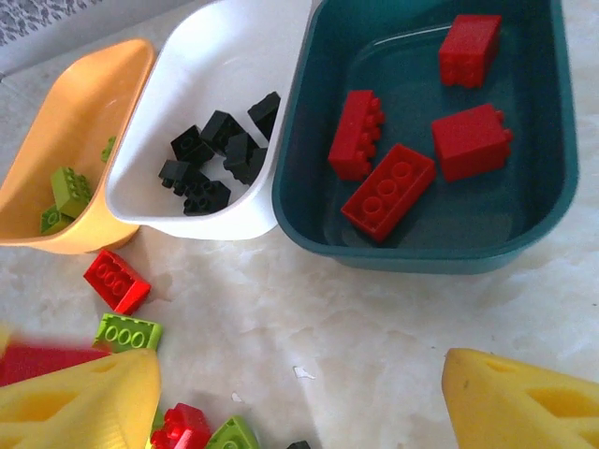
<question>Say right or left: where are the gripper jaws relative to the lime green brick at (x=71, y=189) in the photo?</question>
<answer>right</answer>
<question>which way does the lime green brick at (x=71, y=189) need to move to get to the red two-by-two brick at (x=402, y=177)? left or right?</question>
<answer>right</answer>
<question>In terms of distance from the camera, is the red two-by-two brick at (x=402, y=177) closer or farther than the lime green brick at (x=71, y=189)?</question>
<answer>closer</answer>
